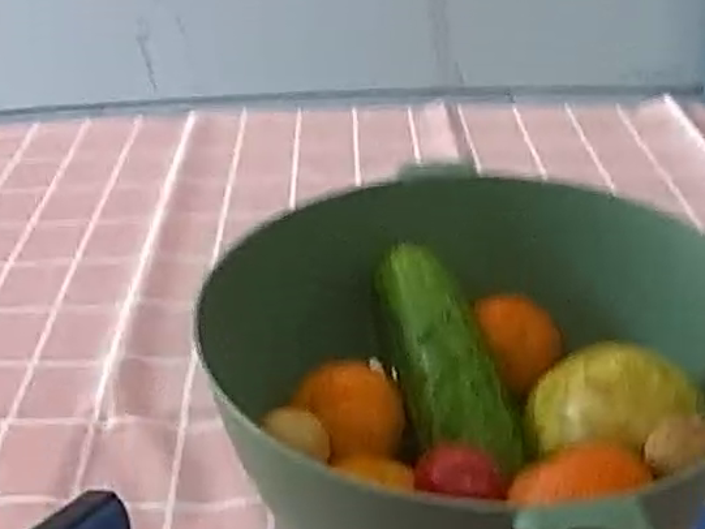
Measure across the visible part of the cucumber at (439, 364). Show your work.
Actual size ≈ 3.2 cm
Opposite edges: (399, 381), (486, 346)
Size in the image = √((486 - 399)² + (381 - 346)²) = 94 px
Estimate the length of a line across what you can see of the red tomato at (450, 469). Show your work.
Actual size ≈ 2.8 cm
Opposite edges: (415, 466), (508, 474)
Size in the image = √((508 - 415)² + (474 - 466)²) = 93 px
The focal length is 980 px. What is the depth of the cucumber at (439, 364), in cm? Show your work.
Distance from the camera = focal length · actual size / size in the image = 980 · 3.2 / 94 = 33.4 cm
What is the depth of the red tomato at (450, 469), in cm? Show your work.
Distance from the camera = focal length · actual size / size in the image = 980 · 2.8 / 93 = 29.5 cm
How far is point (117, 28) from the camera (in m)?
1.71
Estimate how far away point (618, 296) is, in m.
0.38
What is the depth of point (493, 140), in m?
0.63
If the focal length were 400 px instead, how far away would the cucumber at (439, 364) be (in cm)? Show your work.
Distance from the camera = focal length · actual size / size in the image = 400 · 3.2 / 94 = 13.6 cm
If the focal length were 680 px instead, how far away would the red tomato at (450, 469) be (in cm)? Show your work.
Distance from the camera = focal length · actual size / size in the image = 680 · 2.8 / 93 = 20.5 cm
